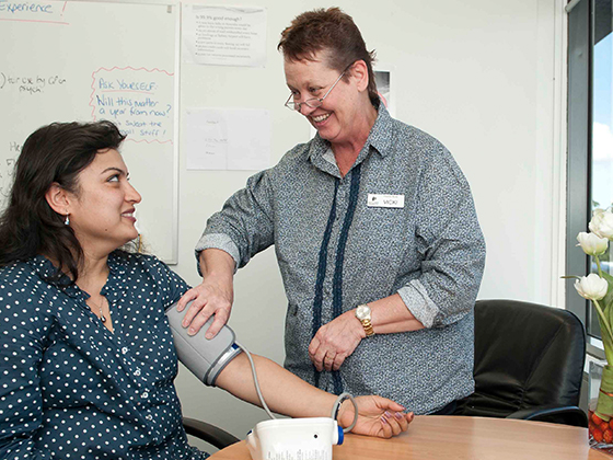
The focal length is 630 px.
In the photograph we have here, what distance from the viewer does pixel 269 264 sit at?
2795 millimetres

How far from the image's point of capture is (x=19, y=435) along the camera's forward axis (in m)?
1.19

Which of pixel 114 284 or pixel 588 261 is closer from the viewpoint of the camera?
pixel 114 284

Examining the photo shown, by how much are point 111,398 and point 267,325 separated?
149cm

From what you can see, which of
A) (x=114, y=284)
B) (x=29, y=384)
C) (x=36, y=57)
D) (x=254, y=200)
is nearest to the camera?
(x=29, y=384)

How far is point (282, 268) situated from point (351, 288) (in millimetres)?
217

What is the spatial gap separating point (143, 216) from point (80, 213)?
1276mm

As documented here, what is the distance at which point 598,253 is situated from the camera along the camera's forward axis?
1.21 meters

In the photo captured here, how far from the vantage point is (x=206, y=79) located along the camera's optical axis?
2.73 metres

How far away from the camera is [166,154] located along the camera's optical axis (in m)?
2.71

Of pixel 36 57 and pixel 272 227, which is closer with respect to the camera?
pixel 272 227

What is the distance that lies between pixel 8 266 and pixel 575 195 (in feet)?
7.73

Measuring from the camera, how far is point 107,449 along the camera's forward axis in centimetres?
129

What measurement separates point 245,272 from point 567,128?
5.10 ft

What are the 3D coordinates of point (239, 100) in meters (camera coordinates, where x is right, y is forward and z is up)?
(-0.29, 2.74, 0.56)

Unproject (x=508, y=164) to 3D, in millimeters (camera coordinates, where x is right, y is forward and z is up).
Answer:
(902, 2869, 291)

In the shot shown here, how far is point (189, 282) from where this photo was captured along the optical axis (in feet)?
9.10

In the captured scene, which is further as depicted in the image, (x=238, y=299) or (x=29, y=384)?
(x=238, y=299)

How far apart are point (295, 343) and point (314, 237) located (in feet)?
0.93

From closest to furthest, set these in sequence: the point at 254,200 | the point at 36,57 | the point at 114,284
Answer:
the point at 114,284
the point at 254,200
the point at 36,57

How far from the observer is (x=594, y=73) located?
106 inches

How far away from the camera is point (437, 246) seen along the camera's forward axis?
1514 millimetres

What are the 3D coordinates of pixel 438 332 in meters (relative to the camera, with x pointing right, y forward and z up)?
(0.32, 1.53, -0.25)
